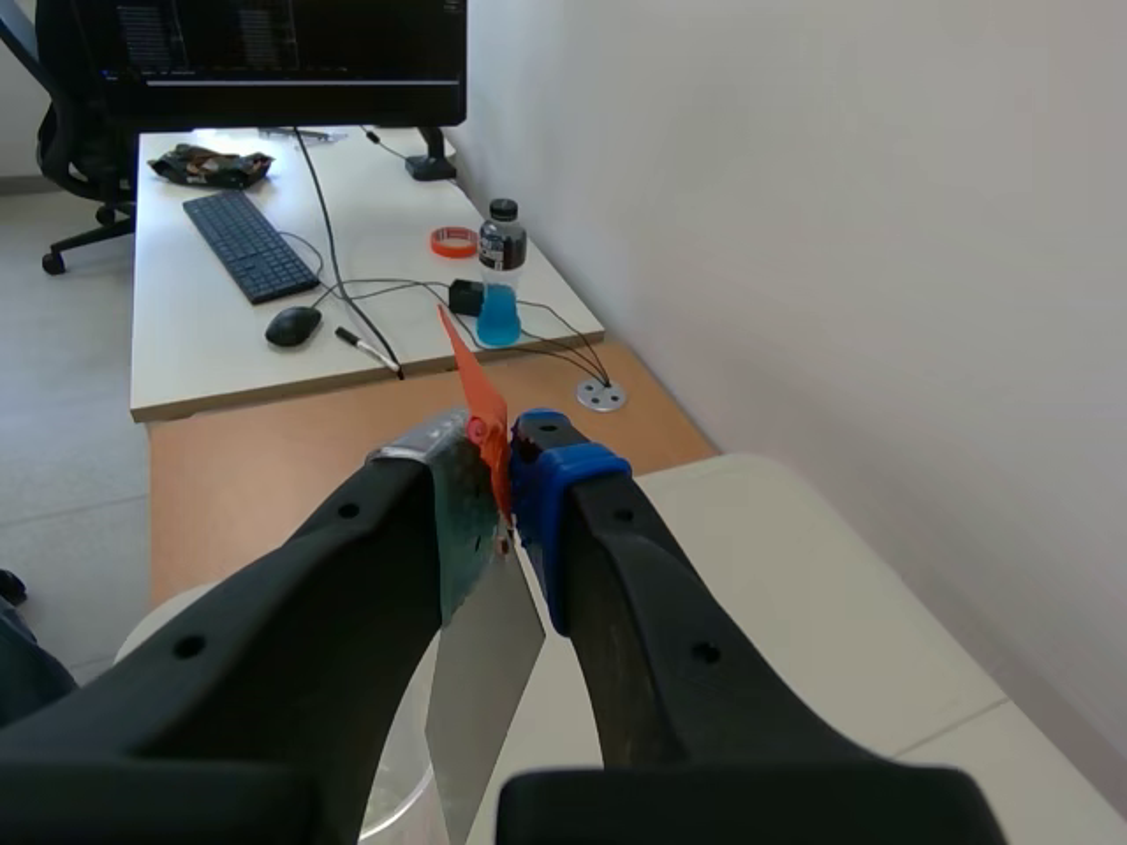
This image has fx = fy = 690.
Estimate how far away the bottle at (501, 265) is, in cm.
104.9
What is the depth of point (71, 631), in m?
1.360
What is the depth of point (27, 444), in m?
1.703
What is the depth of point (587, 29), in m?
1.025
